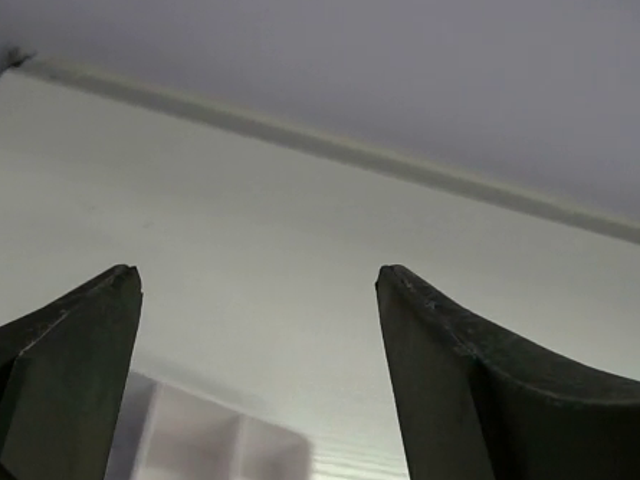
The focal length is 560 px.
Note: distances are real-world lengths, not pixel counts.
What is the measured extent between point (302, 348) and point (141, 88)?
0.331 meters

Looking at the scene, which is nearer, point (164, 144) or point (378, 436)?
point (378, 436)

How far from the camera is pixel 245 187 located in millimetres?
533

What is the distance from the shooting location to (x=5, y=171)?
465 millimetres

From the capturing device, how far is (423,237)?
1.844ft

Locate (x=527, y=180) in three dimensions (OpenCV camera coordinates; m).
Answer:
(0.230, -0.067, 0.641)

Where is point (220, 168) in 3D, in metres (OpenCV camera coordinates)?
(-0.096, -0.069, 0.537)

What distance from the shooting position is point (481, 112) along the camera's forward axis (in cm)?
57.1

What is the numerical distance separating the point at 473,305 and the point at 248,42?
1.072 ft

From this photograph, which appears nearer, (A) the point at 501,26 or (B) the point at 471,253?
(A) the point at 501,26

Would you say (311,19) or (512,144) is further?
(512,144)

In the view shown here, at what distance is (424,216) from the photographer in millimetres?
580

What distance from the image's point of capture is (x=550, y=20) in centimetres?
48.2

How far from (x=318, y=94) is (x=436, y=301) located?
487 millimetres

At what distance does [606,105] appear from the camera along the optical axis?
0.548 metres

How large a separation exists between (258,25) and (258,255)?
215 mm

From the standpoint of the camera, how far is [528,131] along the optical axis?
58.4 centimetres

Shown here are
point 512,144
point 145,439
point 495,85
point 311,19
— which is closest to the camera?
point 145,439

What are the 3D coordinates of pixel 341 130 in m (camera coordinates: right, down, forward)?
(0.023, -0.120, 0.610)

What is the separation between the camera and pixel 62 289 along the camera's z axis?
1.388ft

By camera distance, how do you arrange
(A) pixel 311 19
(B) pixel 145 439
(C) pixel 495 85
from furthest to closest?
(C) pixel 495 85, (A) pixel 311 19, (B) pixel 145 439

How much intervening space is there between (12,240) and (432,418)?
42.5 cm

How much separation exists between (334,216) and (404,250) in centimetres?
7.5
